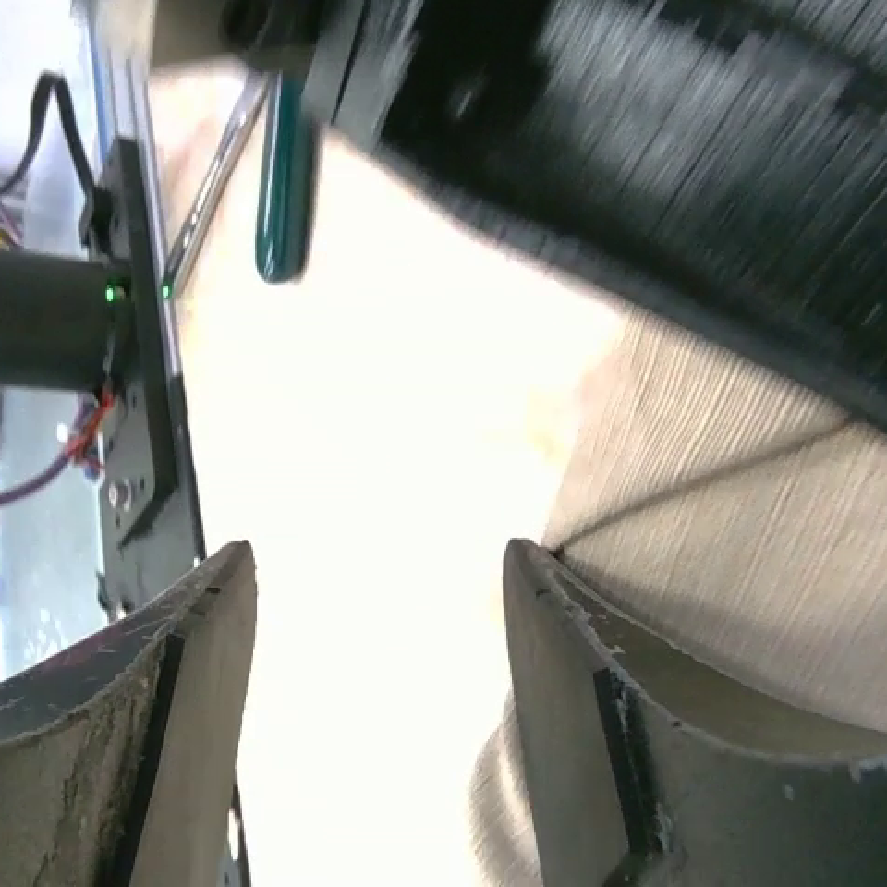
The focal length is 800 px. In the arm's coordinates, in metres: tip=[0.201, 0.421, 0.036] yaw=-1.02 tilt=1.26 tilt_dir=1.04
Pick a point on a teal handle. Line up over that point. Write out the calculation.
Teal handle: at (283, 222)
Spot straight below the gripper: (483, 558)
Offset right in the picture: about -0.077 m
Offset up in the picture: about 0.096 m
Picture right, in the arm's axes = (cos(yaw), sin(yaw)) = (cos(-1.02), sin(-1.02)) = (0.523, -0.852)
Picture up, in the arm's axes = (-sin(yaw), cos(yaw)) = (0.852, 0.523)
Move = offset right * picture right + offset up * picture up = -0.077 * (0.523, -0.852) + 0.096 * (0.852, 0.523) = (0.042, 0.116) m
Target = tip + move = (0.201, 0.421) + (0.042, 0.116) = (0.243, 0.537) m
Distance to move = sqrt(0.042^2 + 0.116^2) = 0.123 m
Already lined up (within 0.02 m)? 0.123 >= 0.02, so no
